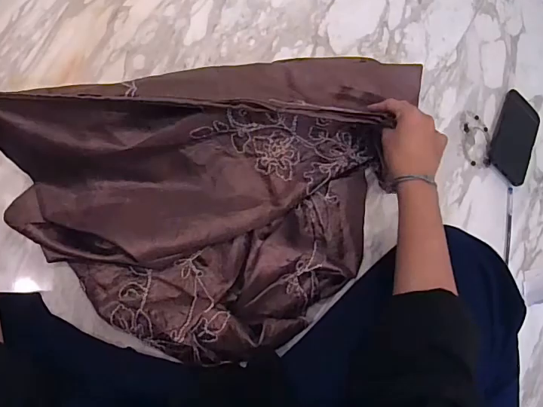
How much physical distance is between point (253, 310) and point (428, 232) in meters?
0.234

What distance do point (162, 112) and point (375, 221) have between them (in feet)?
1.063

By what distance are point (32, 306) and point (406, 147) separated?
1.468 ft

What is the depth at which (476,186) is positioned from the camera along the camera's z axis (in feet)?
2.274

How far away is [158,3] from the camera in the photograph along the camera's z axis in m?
0.635

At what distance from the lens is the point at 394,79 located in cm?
66.9

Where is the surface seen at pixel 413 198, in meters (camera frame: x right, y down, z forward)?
(0.153, -0.007, 0.481)

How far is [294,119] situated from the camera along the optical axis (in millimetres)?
578

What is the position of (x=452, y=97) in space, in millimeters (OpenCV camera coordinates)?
(309, -172, 717)

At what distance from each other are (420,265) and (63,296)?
0.424 metres

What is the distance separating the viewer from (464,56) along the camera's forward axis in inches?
29.23

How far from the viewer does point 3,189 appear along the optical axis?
21.09 inches

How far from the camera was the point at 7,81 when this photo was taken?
0.561m

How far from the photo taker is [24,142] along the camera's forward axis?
1.494 feet

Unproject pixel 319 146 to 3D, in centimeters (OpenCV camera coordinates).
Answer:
(6.6, -7.6, 61.8)

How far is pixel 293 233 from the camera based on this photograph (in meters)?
0.575

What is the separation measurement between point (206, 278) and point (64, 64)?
359 mm
